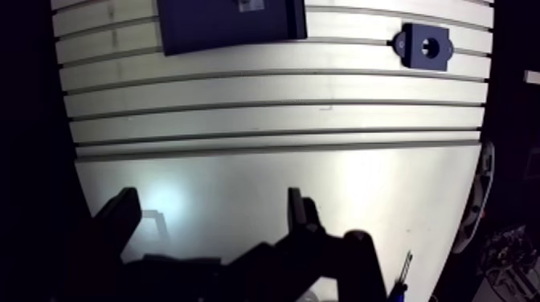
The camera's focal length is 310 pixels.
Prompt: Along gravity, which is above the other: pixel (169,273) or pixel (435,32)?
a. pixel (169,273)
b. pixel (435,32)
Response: a

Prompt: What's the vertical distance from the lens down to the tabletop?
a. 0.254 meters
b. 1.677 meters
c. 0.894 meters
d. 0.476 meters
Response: d

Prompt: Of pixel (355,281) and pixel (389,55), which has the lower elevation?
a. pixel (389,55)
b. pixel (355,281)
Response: a

